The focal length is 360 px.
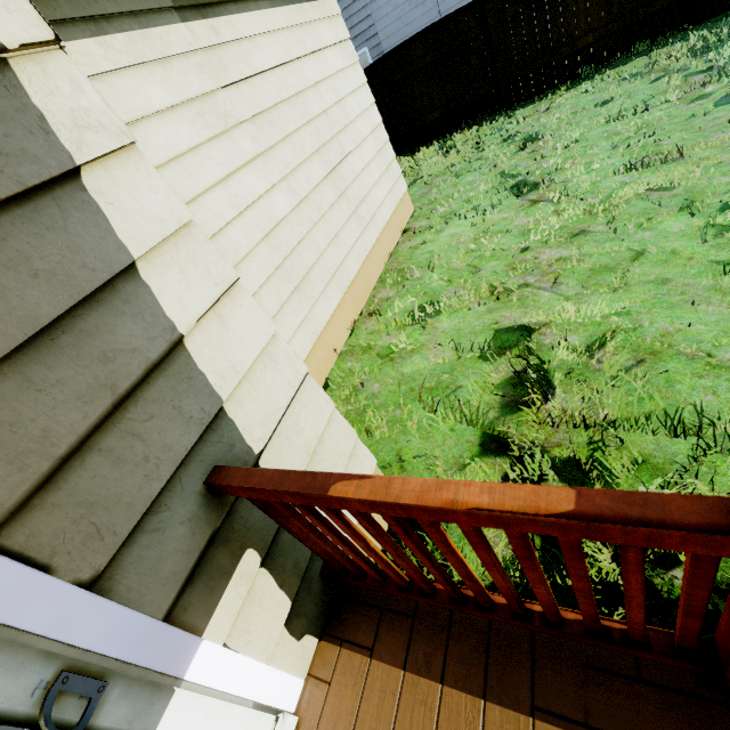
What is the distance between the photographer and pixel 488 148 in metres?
6.64

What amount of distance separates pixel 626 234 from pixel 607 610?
297 cm

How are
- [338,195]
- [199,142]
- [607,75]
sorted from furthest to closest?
1. [607,75]
2. [338,195]
3. [199,142]

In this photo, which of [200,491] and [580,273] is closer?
[200,491]

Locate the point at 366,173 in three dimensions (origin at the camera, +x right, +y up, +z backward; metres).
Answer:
(0.02, 2.48, -4.73)

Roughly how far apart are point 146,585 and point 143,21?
3.24 metres

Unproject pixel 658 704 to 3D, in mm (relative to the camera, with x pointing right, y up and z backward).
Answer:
(816, -943, -1015)

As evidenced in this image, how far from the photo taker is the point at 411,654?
135 centimetres

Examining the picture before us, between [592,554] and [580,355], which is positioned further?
[580,355]

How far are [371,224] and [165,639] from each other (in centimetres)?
454

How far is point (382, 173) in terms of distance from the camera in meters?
5.15

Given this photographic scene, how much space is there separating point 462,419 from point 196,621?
5.94ft

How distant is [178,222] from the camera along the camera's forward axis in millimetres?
1194

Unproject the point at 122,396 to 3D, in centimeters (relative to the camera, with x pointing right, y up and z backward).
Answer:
(-66, -9, -100)

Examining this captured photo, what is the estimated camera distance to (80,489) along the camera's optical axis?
91cm

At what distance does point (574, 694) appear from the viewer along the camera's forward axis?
110 centimetres

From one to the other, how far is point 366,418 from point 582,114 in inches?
248

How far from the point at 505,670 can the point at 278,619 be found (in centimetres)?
81

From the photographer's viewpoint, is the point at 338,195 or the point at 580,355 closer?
the point at 580,355

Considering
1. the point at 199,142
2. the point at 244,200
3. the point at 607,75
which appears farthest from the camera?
the point at 607,75

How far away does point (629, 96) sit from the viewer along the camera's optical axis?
5.33m

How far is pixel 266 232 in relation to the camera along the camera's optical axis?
3.07 meters

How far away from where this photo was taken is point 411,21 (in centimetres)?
1148
